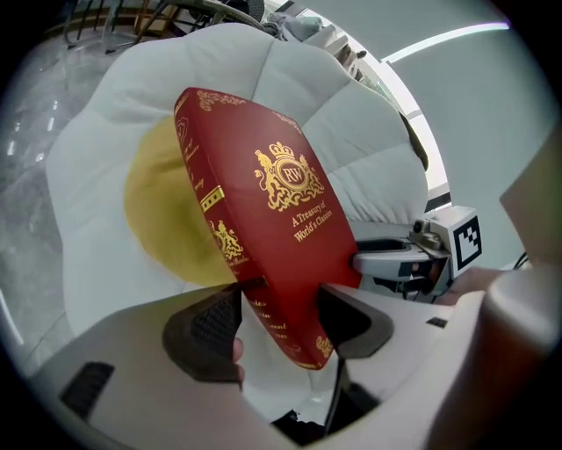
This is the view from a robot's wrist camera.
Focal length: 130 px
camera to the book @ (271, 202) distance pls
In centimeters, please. 9.7 centimeters.
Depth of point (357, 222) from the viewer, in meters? 0.340 meters.
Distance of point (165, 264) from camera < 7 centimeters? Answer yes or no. No.
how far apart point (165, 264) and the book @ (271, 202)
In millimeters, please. 147 millimeters.
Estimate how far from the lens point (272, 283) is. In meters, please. 0.079 meters.
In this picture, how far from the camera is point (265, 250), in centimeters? 8.3 centimeters.
